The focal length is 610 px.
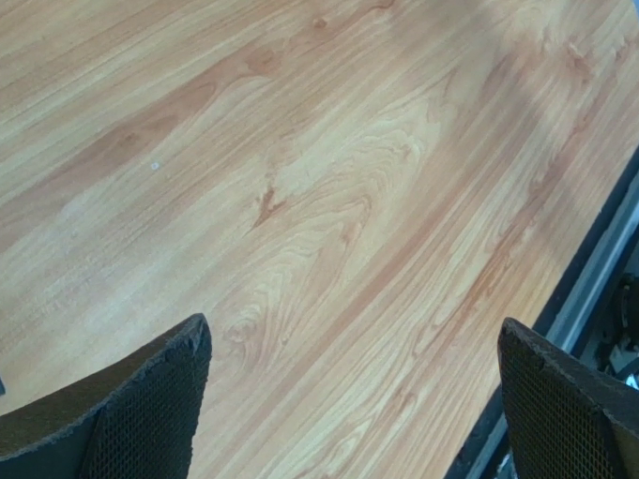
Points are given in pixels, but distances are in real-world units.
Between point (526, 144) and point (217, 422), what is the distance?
1.042 feet

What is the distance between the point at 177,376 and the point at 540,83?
442mm

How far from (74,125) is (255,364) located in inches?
5.28

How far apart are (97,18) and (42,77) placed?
0.037 metres

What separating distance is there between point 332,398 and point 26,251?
166 millimetres

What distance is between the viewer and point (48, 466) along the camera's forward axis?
0.073 m

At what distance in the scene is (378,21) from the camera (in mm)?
373

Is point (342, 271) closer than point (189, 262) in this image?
No

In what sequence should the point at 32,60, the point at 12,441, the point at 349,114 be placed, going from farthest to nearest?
1. the point at 349,114
2. the point at 32,60
3. the point at 12,441

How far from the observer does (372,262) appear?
1.150ft

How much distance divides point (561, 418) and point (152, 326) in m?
0.202

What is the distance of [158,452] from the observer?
4.41 inches

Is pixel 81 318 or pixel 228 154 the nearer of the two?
pixel 81 318

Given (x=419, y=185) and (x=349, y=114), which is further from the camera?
(x=419, y=185)

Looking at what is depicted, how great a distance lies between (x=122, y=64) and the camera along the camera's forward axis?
27.1 centimetres

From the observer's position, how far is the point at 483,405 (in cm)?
40.0

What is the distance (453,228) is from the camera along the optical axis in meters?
0.398

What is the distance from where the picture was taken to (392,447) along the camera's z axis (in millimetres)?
346

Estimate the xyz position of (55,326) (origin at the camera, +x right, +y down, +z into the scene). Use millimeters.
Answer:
(-103, 34, 243)

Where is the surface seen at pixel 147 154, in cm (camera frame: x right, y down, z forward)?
(-7.5, -3.7, 27.4)

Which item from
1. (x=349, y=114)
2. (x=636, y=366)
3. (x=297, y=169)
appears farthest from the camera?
(x=636, y=366)

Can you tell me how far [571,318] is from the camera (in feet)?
1.561

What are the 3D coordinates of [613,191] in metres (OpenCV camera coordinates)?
(0.273, -0.045, 0.550)
